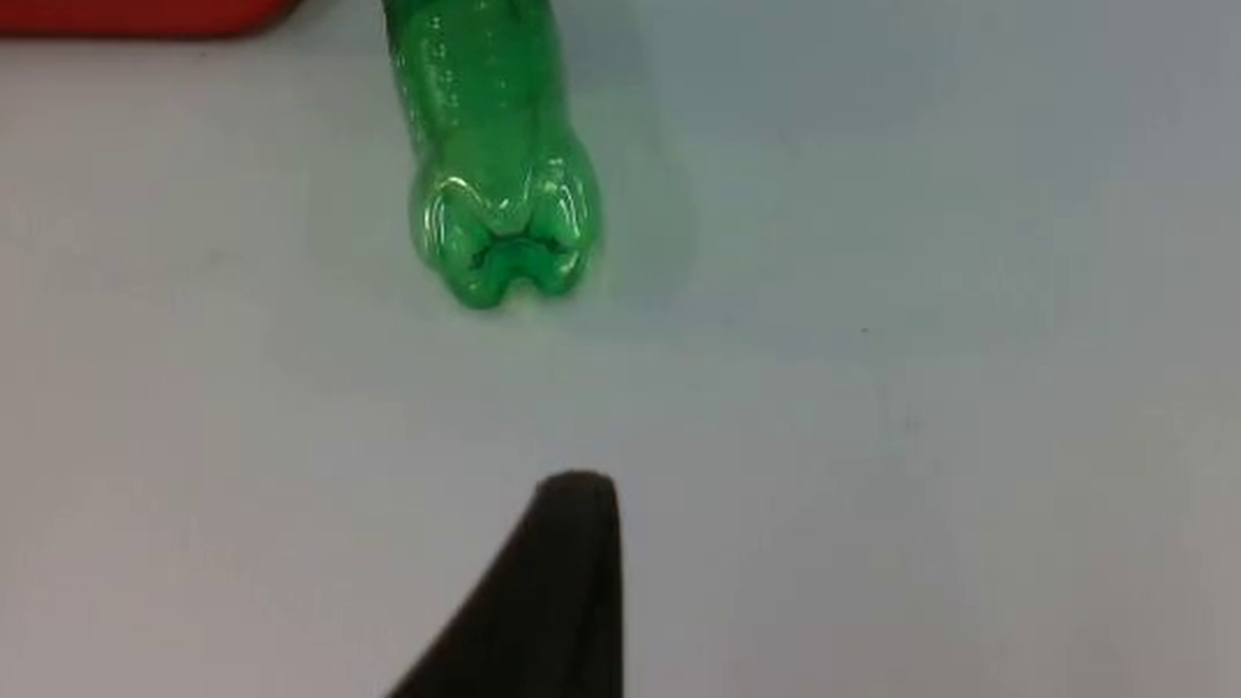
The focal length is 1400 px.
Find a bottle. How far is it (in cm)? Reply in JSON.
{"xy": [502, 206], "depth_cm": 44.7}
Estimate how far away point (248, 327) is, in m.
0.473
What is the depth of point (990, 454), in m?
0.438
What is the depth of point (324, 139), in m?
0.525
